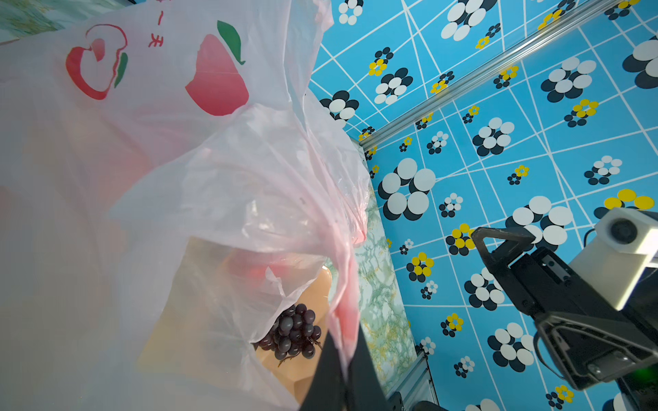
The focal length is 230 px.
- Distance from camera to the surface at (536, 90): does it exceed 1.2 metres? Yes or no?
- no
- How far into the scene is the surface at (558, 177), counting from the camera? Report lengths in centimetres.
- It's about 61.1 centimetres away.
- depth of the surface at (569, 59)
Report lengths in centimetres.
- Around 62.9 centimetres.
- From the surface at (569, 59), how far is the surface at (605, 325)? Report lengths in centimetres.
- The distance is about 75.3 centimetres.
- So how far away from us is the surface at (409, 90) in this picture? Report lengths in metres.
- The surface at (409, 90) sits about 0.759 metres away.
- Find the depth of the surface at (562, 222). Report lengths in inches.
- 23.4 inches.
